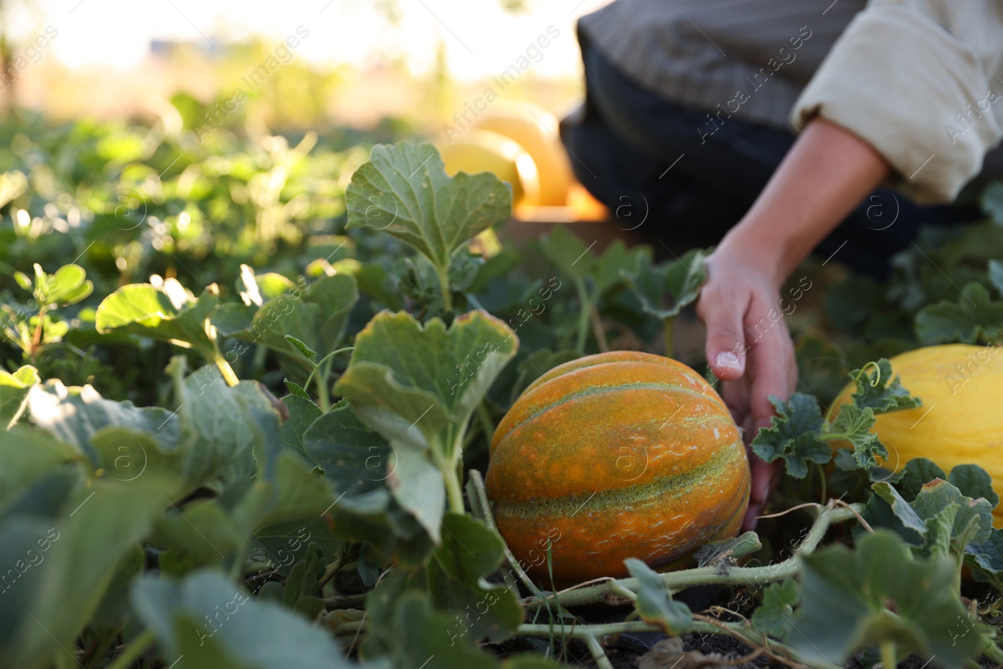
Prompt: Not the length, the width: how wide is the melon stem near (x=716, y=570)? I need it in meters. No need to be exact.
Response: Width-wise, the melon stem near (x=716, y=570) comes in at 0.01 m.

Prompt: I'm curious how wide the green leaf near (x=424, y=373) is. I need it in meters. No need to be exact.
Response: From the image, the width of the green leaf near (x=424, y=373) is estimated at 0.09 m.

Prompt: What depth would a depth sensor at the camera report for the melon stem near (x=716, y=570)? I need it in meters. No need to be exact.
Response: The range from the camera to the melon stem near (x=716, y=570) is 0.60 m.

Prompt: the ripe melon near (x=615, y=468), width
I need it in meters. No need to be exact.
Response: The physical width of the ripe melon near (x=615, y=468) comes out to 0.15 m.

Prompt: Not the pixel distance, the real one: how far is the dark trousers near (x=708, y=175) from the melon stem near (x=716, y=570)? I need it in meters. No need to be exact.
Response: The distance separating the dark trousers near (x=708, y=175) and the melon stem near (x=716, y=570) is roughly 0.73 m.

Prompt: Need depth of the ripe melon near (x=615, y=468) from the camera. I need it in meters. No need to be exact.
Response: Judging by eye, the ripe melon near (x=615, y=468) is 0.63 m from the camera.

